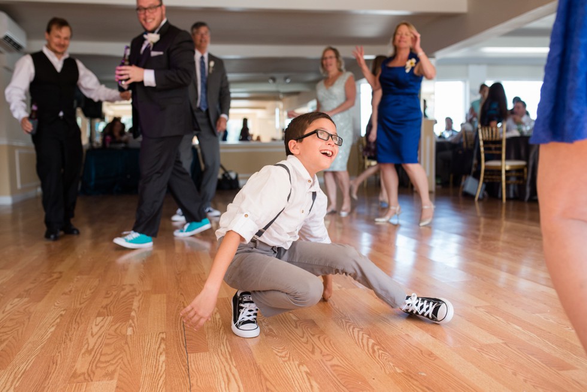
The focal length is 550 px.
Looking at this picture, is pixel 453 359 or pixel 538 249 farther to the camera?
pixel 538 249

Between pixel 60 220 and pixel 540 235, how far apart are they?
9.93ft

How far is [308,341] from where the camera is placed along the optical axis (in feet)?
5.03

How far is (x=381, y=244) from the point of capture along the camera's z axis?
3.15 m

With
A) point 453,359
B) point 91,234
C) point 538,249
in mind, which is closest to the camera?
point 453,359

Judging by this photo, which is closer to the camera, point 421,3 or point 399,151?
point 399,151

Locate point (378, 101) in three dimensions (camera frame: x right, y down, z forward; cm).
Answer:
(67, -74, 437)

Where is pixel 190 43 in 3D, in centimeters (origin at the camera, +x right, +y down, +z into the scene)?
(-59, -87, 316)

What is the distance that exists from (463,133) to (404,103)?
15.2ft

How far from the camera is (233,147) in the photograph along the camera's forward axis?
1017 centimetres

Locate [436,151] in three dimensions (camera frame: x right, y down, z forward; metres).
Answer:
(2.49, -0.76, 9.59)

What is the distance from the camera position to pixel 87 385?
1.25 meters

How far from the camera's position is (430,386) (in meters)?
1.21

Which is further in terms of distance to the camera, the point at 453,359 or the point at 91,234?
the point at 91,234

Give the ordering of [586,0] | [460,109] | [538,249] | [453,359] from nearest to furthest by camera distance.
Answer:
[586,0] → [453,359] → [538,249] → [460,109]

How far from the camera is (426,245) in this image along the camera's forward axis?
10.3ft

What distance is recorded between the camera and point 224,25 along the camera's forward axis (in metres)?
7.54

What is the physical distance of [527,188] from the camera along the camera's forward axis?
6074mm

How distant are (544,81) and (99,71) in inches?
441

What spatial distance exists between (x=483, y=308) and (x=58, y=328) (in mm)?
1346

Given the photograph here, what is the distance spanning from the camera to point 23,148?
7.38m

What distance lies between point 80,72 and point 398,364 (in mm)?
3065

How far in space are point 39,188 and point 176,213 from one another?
394cm
